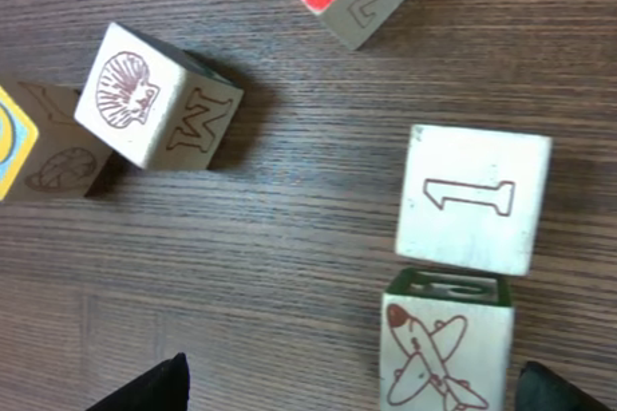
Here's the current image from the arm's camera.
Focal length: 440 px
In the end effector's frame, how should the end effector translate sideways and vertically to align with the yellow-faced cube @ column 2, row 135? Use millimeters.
left: 107, up: 41
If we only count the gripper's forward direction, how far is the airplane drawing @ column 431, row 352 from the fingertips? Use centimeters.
0.6
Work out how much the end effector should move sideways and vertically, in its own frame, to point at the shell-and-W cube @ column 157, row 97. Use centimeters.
left: 5.2, up: 5.4
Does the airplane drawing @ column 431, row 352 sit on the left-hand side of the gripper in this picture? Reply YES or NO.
NO
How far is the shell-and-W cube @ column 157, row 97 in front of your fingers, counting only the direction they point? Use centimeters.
4.6
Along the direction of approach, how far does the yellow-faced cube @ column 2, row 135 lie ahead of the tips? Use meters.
0.057
